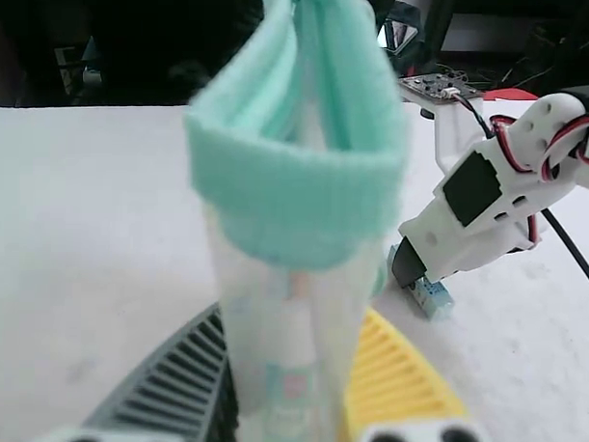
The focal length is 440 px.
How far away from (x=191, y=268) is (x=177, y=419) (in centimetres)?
20.2

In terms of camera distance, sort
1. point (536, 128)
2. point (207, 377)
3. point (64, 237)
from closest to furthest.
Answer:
point (207, 377) < point (536, 128) < point (64, 237)

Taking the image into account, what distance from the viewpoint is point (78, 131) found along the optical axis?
13.66 inches

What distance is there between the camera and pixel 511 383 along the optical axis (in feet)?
0.842

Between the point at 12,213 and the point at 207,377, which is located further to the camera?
the point at 12,213

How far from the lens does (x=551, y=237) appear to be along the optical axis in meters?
0.349

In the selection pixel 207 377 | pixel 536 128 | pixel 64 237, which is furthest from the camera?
pixel 64 237

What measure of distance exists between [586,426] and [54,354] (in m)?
0.292

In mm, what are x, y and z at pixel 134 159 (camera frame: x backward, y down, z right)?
(-337, -47, -124)

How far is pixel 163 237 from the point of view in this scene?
292mm

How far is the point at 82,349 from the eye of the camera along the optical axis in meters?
0.234

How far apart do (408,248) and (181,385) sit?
0.206 metres

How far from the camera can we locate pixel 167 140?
359mm

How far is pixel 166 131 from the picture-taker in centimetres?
36.6

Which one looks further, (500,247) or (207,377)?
(500,247)

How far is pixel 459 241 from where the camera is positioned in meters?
0.236

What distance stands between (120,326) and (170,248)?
6.0cm

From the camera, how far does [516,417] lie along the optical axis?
0.797 ft

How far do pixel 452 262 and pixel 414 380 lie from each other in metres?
0.165

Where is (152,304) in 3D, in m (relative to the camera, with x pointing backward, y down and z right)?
(-0.258, 0.049, -0.083)

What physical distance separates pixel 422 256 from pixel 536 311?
100 mm

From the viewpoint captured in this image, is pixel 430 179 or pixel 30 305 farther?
pixel 430 179

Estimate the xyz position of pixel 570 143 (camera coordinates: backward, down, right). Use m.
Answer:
(-0.178, -0.031, 0.110)
